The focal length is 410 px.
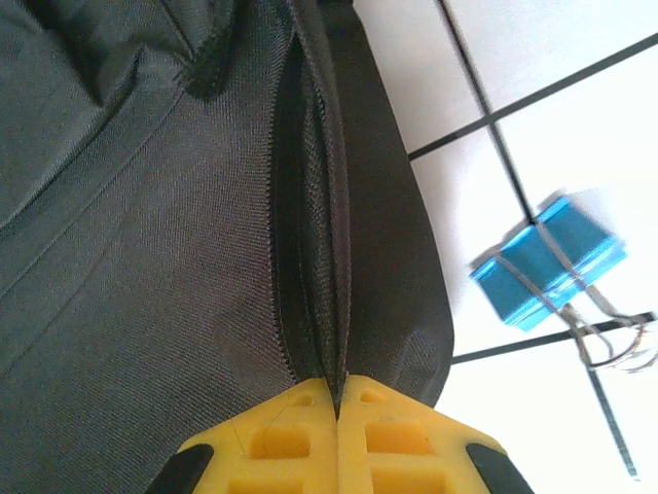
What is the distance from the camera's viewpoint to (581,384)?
6.72 inches

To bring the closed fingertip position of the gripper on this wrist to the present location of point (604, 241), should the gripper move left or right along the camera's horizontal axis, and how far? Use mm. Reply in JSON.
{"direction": "right", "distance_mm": 96}

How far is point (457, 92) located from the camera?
188 mm

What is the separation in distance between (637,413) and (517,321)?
0.201ft

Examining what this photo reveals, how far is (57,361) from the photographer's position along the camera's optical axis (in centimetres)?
19.6

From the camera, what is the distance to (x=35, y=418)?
7.79 inches

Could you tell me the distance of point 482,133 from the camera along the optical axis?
0.604 feet

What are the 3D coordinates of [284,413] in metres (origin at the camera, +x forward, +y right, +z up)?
(0.074, -0.008, -0.029)

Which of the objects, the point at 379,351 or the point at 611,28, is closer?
the point at 379,351

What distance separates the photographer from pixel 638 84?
157mm

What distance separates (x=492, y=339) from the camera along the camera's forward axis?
0.187 metres

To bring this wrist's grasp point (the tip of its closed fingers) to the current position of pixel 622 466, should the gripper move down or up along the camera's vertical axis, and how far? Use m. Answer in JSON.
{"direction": "down", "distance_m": 0.054}

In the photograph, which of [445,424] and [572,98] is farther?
[572,98]

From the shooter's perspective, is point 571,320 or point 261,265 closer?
point 261,265

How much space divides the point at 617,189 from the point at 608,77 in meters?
0.045

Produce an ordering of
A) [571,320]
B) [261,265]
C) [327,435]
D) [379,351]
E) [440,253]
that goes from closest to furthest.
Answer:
[327,435], [379,351], [261,265], [571,320], [440,253]

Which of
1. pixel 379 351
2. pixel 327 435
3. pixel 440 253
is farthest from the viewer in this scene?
pixel 440 253

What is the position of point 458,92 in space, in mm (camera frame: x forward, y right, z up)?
(188, 60, 74)

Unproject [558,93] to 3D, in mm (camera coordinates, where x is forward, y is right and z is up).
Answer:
(169, 97, 66)

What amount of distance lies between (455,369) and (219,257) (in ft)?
0.404

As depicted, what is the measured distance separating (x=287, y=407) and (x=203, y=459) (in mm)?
19

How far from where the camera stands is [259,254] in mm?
152

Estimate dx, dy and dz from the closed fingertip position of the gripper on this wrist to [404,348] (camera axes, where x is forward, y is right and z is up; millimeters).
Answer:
(41, 23, 2)

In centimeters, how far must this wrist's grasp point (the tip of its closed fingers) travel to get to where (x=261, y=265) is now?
7.0

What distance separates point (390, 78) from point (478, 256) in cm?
9.8

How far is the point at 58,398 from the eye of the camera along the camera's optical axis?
19.4cm
